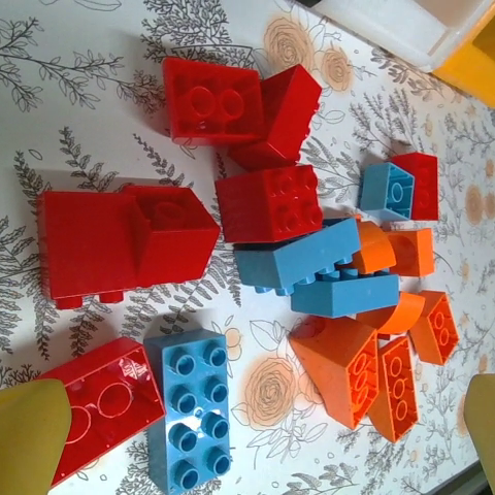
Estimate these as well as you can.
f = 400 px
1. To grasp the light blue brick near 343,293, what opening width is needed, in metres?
0.026 m
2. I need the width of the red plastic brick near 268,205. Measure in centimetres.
3.1 cm
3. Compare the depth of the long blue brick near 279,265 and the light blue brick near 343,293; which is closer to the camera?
the long blue brick
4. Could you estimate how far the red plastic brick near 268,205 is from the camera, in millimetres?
173 mm
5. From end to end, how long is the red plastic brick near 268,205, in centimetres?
4.7 cm
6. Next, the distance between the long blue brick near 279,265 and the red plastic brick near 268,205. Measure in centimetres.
3.0 cm
